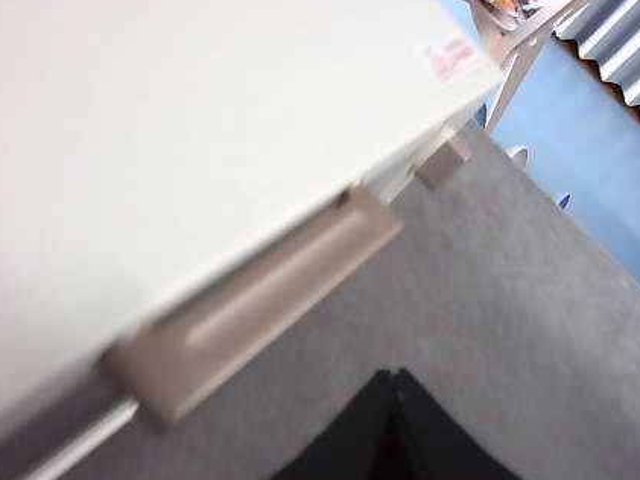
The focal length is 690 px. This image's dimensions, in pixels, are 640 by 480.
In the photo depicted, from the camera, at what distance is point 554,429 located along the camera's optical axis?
0.540m

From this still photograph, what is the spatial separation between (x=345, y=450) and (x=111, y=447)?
0.310 meters

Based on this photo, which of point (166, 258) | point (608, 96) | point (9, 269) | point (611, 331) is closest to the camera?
point (9, 269)

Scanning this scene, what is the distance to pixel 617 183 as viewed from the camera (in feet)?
8.628

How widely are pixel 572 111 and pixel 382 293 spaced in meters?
2.534

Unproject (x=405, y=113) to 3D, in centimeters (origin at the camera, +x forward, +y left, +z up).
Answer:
(31.3, -3.9, 5.8)

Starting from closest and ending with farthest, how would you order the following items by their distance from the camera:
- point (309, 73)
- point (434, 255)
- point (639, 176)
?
point (309, 73) → point (434, 255) → point (639, 176)

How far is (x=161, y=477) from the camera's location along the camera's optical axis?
0.376 meters

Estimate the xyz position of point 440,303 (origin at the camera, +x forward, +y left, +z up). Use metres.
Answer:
(0.559, -0.098, -0.052)

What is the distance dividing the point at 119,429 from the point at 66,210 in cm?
21.1

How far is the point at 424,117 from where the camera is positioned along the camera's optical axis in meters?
0.319

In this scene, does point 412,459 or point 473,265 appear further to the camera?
point 473,265

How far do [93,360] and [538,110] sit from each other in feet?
8.770

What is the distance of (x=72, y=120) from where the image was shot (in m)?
0.222

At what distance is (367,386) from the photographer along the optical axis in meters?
0.120

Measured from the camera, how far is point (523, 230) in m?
0.678

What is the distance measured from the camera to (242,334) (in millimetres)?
224

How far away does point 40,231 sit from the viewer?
196mm

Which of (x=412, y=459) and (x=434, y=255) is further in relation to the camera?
(x=434, y=255)

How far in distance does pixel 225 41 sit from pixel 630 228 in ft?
8.174

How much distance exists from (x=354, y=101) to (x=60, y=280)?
0.155 metres

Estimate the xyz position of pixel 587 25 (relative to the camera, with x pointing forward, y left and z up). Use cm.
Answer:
(292.8, -116.1, 93.7)
